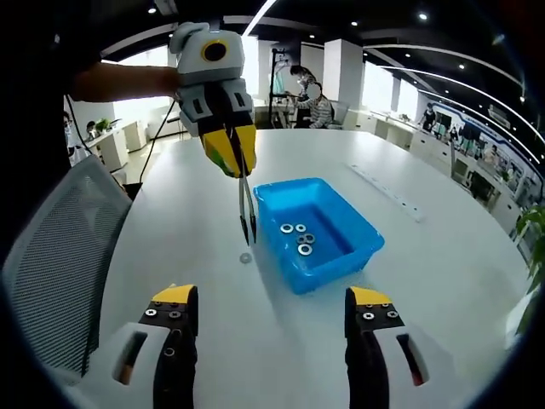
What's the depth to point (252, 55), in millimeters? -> 2886 mm
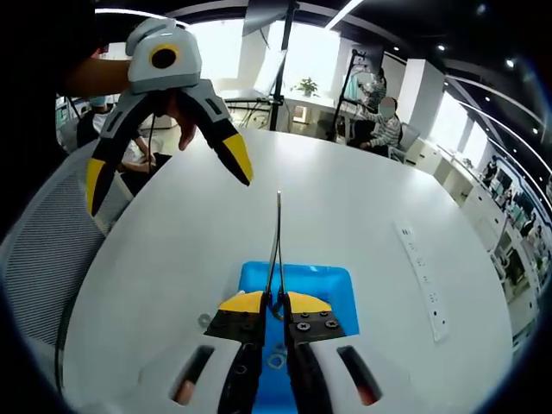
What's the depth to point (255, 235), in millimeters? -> 282 mm
